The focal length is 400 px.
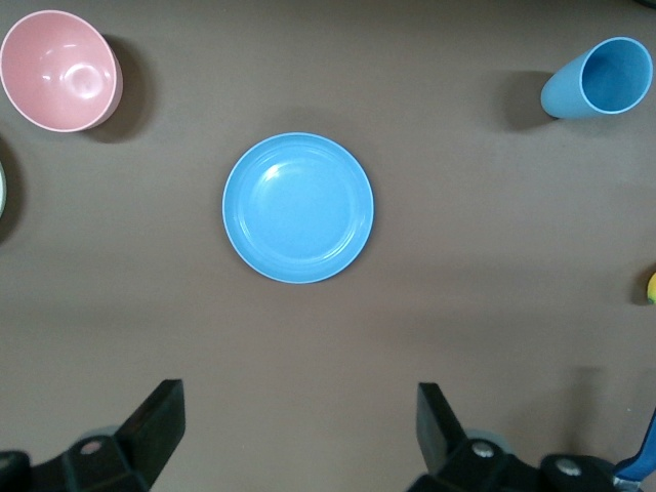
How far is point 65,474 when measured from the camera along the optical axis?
3.81 inches

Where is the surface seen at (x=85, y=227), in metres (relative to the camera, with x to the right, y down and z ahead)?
(-0.342, -0.029, 0.549)

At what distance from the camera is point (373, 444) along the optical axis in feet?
1.973

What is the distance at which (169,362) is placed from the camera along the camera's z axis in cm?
58.0

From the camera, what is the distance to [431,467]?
0.128 metres

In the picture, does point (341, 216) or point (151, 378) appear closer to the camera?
point (341, 216)

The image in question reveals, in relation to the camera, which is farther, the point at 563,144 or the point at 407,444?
the point at 407,444

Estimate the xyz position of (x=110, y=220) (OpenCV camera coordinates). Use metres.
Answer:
(-0.307, -0.037, 0.548)

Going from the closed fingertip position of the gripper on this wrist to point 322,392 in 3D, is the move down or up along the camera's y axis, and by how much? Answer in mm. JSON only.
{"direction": "down", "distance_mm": 155}

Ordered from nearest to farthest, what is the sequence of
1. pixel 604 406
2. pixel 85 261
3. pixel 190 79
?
pixel 190 79
pixel 85 261
pixel 604 406

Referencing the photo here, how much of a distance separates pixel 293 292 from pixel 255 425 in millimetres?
216

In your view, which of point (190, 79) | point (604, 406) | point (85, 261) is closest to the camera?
point (190, 79)

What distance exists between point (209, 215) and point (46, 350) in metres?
0.318

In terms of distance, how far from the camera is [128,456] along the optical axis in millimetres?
111

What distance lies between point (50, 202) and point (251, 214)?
0.281m

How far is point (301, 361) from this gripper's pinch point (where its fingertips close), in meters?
0.430

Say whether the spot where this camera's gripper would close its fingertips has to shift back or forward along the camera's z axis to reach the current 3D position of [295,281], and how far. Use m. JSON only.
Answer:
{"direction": "forward", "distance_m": 0.379}

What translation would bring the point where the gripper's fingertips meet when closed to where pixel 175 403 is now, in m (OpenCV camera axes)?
(-0.045, -0.003, -0.021)

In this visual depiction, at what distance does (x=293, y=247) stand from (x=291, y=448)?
0.312 metres

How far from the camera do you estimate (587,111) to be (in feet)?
1.497

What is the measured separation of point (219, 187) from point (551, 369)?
1.800 ft

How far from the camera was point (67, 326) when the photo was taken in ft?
1.874

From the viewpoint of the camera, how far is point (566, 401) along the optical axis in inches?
23.27

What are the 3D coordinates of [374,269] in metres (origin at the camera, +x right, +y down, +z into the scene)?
(0.062, 0.030, 0.559)

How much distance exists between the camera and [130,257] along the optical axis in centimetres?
55.6

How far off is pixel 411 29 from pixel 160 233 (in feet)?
1.424
